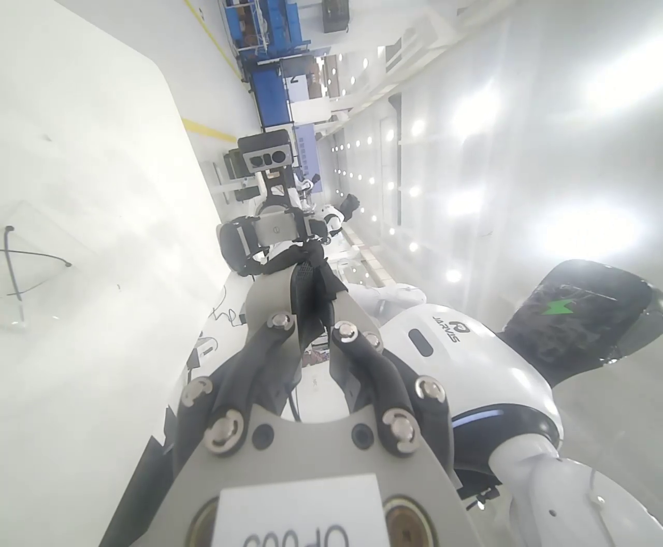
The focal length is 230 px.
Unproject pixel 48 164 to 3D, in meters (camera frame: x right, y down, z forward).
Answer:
(-0.344, -0.136, 0.294)

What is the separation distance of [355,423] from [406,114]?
6.764 m

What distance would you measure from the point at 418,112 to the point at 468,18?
146.5cm

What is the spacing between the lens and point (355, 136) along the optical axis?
21.219 ft

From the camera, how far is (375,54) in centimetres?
525.9

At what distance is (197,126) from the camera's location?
239.5 centimetres

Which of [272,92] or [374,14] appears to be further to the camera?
[272,92]

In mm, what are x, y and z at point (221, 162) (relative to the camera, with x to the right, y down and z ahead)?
(-1218, -1366, 2885)

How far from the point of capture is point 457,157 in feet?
14.685

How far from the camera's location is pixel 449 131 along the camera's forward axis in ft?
14.801

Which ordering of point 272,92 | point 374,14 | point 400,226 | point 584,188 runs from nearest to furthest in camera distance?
point 584,188 → point 374,14 → point 272,92 → point 400,226

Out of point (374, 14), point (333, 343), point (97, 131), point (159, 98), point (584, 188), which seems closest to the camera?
point (333, 343)

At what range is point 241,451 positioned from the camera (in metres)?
0.056

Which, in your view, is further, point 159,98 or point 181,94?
point 181,94

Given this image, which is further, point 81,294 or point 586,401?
point 586,401

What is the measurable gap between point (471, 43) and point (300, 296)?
5.879 m

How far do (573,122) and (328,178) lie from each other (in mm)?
4848

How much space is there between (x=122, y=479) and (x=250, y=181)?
2.238 m

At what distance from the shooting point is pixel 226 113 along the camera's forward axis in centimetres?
342.8

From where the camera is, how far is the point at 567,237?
3279 mm

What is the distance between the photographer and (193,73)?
2.534 meters

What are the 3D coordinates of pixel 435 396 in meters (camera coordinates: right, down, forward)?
(0.035, 0.038, 0.070)

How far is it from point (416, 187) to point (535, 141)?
2375 mm
